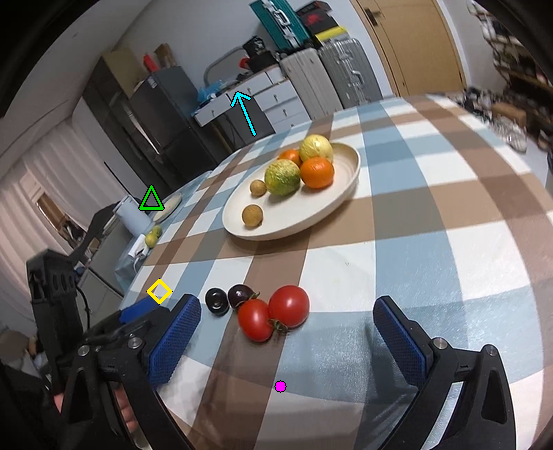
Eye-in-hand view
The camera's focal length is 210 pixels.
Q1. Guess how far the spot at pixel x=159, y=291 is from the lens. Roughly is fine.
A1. 29 cm

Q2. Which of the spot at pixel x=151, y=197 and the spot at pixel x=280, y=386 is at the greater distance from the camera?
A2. the spot at pixel x=151, y=197

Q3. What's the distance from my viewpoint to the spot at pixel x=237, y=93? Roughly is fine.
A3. 149 cm

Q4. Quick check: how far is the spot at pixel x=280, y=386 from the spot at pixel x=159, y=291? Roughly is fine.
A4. 26 cm

